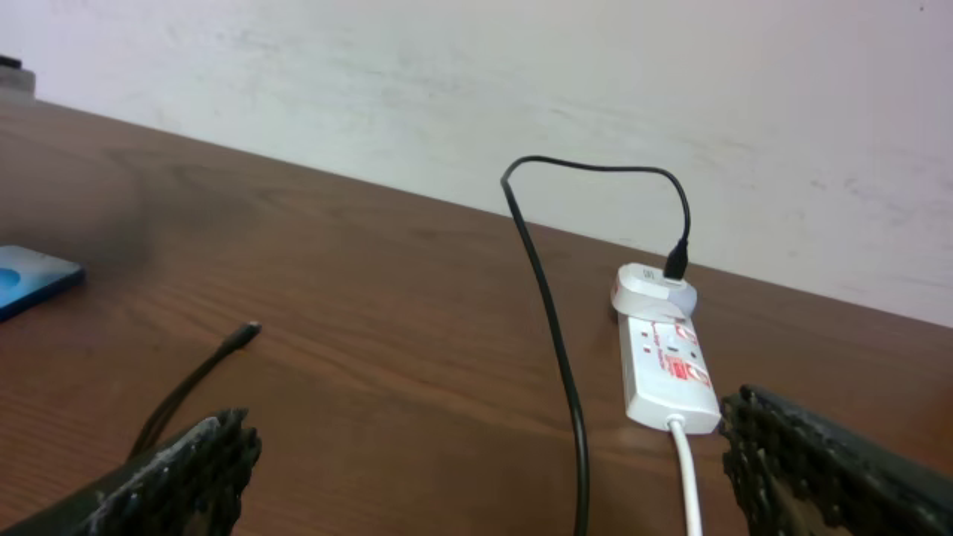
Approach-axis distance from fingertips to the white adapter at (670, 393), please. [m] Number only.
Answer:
0.202
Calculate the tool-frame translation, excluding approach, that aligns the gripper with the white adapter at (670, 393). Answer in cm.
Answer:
14.0 right and 15.3 down
